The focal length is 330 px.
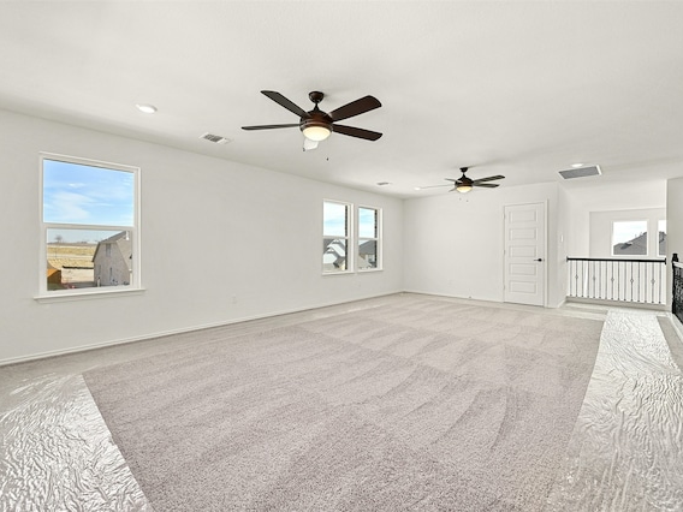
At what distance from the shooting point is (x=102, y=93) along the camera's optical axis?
3003mm

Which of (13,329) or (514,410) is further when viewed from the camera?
(13,329)

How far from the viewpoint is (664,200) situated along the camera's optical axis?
828cm

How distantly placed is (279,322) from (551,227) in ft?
18.8

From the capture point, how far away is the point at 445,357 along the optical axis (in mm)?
3560

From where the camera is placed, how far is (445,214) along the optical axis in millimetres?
8265

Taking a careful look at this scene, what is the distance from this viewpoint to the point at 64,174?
12.6 feet

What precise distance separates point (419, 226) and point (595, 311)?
4.19 metres

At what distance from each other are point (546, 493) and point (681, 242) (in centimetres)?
703

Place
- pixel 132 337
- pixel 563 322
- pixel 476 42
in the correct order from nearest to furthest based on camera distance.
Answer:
pixel 476 42 < pixel 132 337 < pixel 563 322

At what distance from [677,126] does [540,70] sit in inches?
97.7

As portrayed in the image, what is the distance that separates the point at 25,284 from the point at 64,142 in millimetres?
1638

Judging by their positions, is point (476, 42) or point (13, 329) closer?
point (476, 42)

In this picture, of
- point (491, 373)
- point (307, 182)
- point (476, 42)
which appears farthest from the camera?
point (307, 182)

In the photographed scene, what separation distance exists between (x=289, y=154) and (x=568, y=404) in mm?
4365

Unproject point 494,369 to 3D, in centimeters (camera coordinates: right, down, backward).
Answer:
(150, 111, -321)

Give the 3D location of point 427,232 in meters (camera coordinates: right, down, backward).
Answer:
(2.27, -0.62, -8.62)

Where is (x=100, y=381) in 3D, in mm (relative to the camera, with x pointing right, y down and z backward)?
(-2182, 1138, -2966)

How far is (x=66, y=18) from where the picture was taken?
2.04 metres

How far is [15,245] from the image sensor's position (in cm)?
348

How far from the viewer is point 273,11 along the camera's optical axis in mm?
1954

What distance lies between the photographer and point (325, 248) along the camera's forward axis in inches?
278

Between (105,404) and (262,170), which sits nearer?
(105,404)
